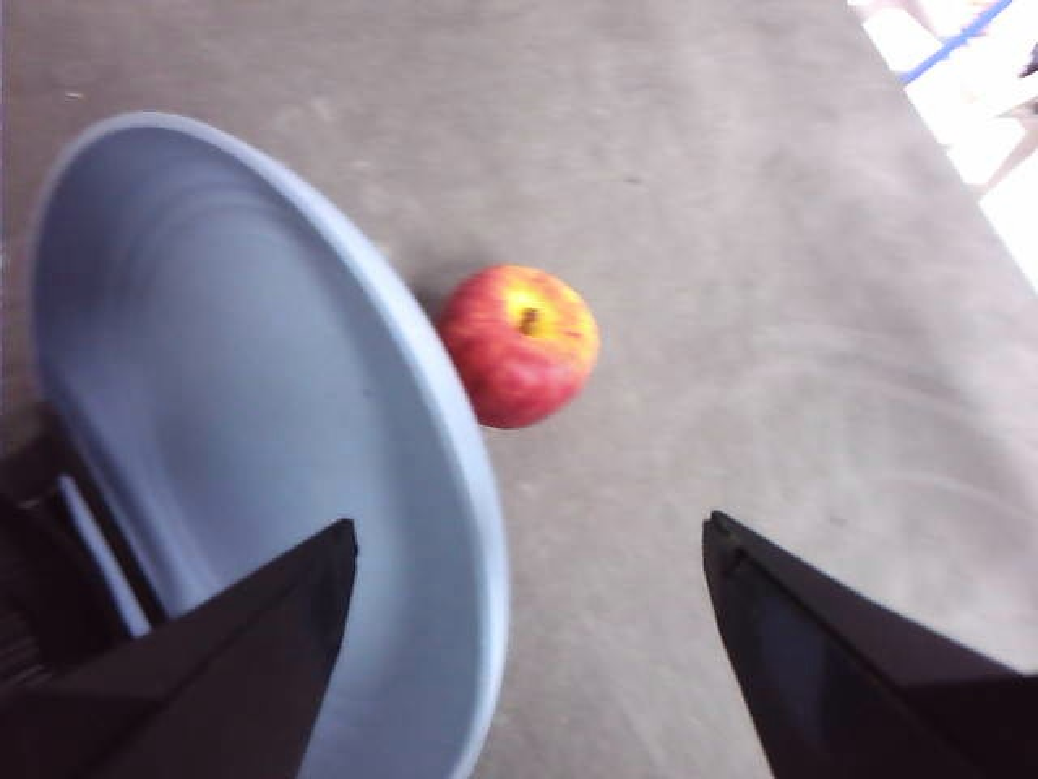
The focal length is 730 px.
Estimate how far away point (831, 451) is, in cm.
47.8
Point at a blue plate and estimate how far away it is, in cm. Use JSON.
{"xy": [245, 422], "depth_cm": 22.6}
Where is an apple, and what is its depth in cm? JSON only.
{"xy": [519, 344], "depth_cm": 32.8}
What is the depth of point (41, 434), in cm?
27.9
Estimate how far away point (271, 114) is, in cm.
37.7
